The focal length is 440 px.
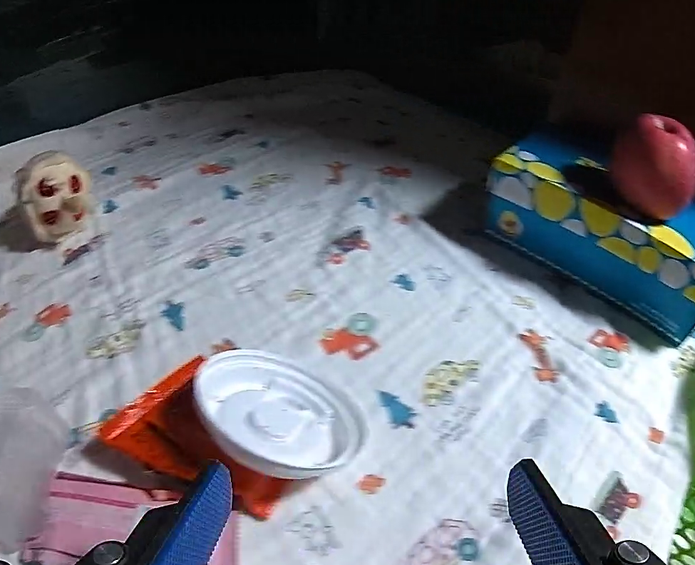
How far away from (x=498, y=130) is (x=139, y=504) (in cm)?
65.0

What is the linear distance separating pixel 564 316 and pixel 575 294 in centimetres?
3.4

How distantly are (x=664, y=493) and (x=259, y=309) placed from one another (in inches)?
12.34

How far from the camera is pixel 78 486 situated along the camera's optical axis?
0.190 meters

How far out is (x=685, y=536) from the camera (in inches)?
9.27

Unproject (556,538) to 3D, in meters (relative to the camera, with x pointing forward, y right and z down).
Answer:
(0.074, 0.045, 0.053)

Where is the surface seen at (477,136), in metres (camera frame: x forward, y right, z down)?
(0.589, 0.181, -0.214)

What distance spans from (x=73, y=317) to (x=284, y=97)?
0.467 m

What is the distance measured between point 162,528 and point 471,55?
2.373 ft

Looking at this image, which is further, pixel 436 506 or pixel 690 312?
pixel 690 312

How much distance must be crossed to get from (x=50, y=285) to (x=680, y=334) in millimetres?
552

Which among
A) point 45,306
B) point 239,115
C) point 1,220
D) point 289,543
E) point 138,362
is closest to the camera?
point 289,543

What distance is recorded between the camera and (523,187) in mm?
341

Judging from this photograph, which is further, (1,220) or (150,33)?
(150,33)

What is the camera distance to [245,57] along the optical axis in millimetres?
662

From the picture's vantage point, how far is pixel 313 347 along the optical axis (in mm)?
293

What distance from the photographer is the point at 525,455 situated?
0.236 metres

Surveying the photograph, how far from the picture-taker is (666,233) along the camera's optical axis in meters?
0.285

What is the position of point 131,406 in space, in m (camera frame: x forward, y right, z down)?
(0.221, -0.124, 0.066)

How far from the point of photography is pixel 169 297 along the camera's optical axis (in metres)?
0.321

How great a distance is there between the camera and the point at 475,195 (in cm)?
45.9

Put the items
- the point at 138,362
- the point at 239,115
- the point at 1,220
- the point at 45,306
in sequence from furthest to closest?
the point at 239,115
the point at 1,220
the point at 45,306
the point at 138,362
